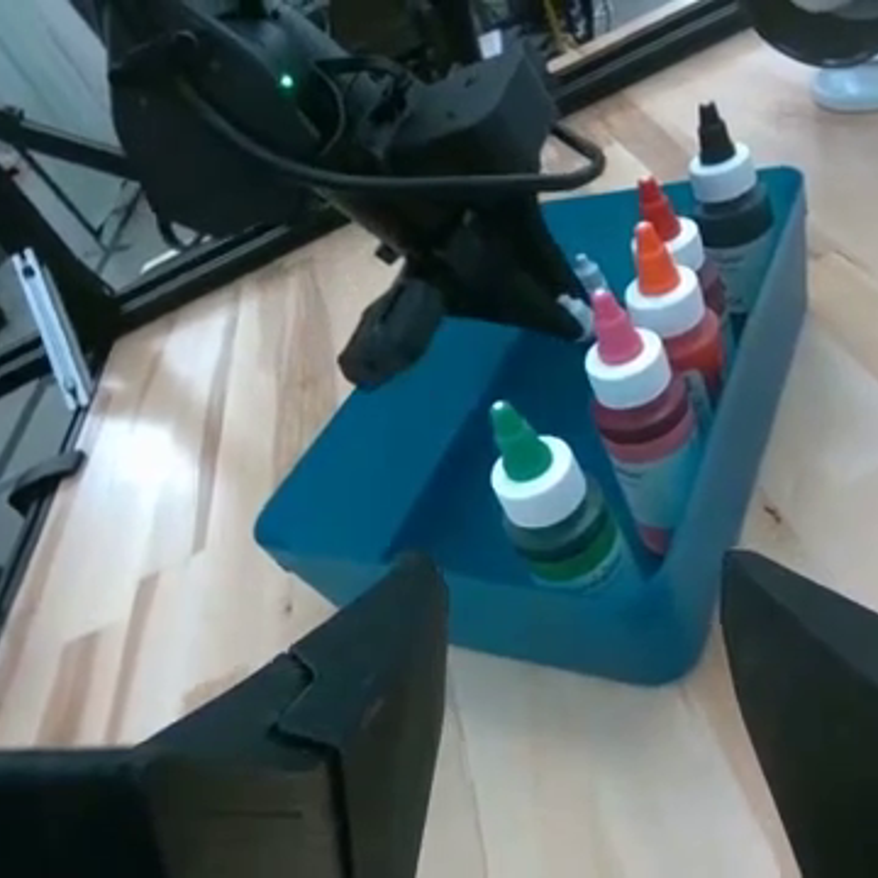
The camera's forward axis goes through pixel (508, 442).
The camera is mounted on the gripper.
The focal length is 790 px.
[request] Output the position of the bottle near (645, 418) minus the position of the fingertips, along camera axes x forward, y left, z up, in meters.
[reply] (0.164, -0.036, 0.028)
